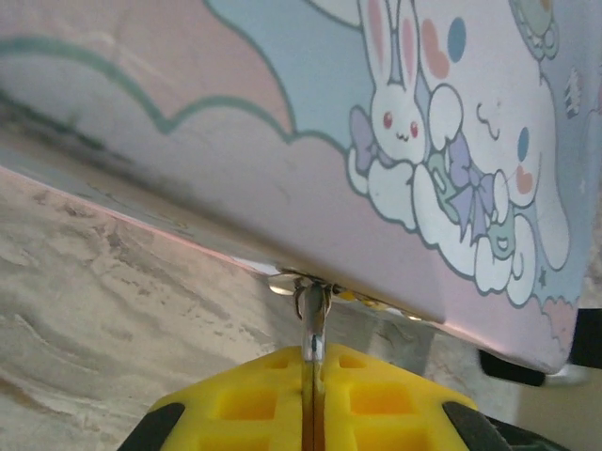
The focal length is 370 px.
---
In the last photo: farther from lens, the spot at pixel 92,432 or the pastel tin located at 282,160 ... The spot at pixel 92,432
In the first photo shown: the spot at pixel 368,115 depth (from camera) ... 2.1 in
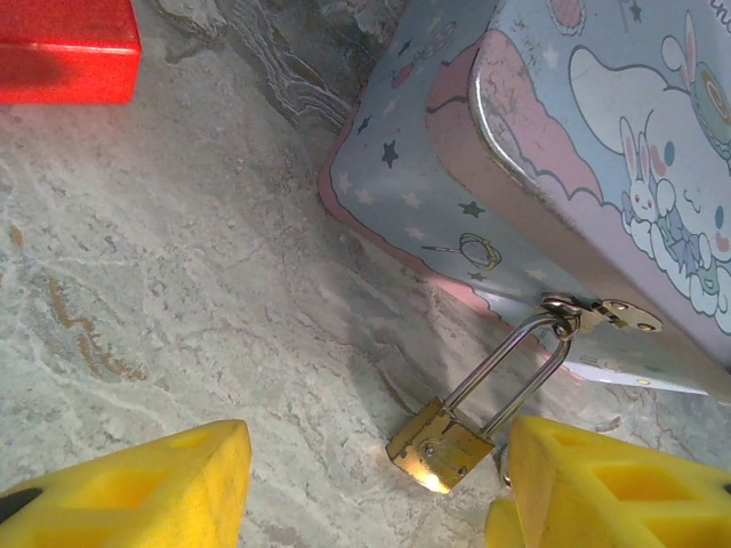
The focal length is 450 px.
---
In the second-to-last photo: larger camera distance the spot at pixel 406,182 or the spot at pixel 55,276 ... The spot at pixel 55,276
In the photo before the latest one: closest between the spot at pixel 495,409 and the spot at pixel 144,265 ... The spot at pixel 144,265
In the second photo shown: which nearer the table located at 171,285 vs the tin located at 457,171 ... The tin
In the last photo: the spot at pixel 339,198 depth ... 5.6 in
